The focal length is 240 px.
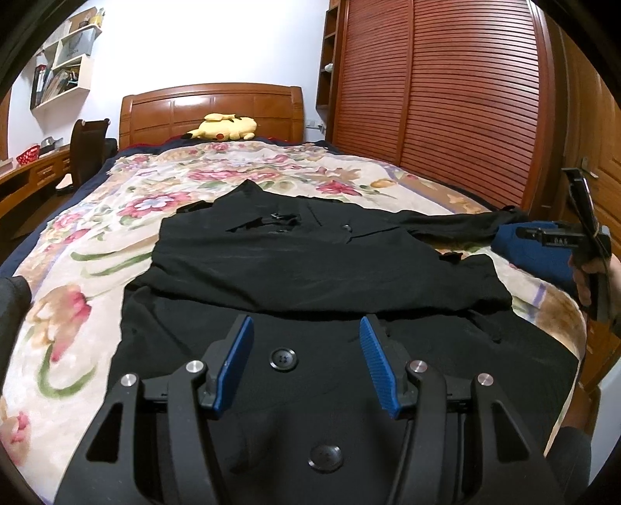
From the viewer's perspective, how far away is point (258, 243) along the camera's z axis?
1.133 ft

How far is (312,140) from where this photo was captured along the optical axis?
192.5 cm

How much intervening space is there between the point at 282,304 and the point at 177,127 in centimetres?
170.4

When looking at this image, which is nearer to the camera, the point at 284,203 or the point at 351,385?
the point at 351,385

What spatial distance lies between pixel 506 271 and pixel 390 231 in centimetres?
26.8

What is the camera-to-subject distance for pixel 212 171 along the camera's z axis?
0.867 m

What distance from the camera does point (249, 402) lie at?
15.0 cm

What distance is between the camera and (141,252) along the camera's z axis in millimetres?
325

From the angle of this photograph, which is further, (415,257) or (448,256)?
(415,257)

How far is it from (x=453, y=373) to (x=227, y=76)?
80.61 inches

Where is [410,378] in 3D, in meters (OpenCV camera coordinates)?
(0.036, 0.042, 0.071)

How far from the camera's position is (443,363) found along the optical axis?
17.8 centimetres

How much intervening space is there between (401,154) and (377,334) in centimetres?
116.7

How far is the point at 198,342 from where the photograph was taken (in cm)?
19.4

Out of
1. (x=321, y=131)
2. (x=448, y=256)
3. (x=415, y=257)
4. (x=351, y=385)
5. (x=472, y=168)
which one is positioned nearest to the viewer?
(x=351, y=385)

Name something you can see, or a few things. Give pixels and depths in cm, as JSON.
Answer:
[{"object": "yellow plush toy", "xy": [227, 128], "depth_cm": 132.2}, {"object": "wooden headboard", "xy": [209, 104], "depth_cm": 135.8}, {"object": "black buttoned coat", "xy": [310, 264], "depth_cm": 31.9}]

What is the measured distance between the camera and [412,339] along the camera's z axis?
208mm

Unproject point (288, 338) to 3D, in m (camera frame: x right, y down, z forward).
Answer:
(-0.018, 0.074, 0.212)
